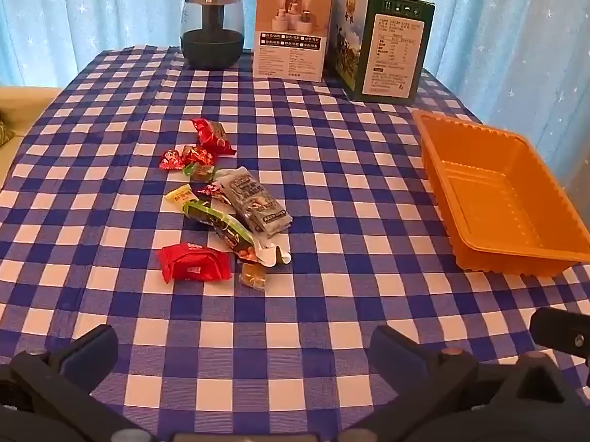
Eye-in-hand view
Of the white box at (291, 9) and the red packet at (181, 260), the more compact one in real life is the red packet.
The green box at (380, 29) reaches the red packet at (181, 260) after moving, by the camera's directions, 27.8 centimeters to the left, 35.9 centimeters down and 20.2 centimeters back.
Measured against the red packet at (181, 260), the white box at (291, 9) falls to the right in the image.
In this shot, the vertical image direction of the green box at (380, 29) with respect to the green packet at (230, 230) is up.
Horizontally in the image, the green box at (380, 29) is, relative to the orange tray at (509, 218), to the left.
